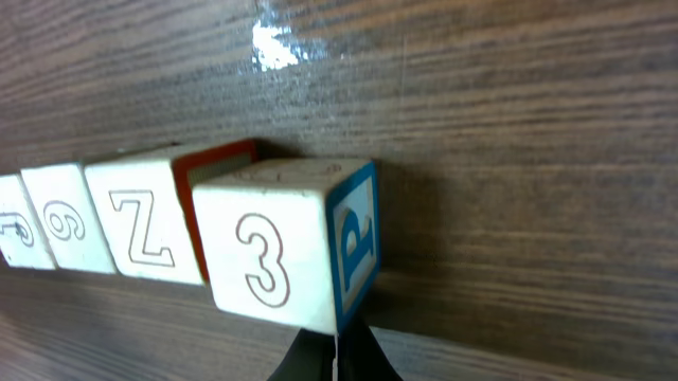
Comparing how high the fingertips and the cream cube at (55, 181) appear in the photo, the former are lower.
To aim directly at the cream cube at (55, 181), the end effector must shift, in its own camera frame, up.
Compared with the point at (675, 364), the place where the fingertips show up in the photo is higher.
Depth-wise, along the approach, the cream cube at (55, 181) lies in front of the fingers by 0.3 inches.
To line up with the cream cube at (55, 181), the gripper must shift left.
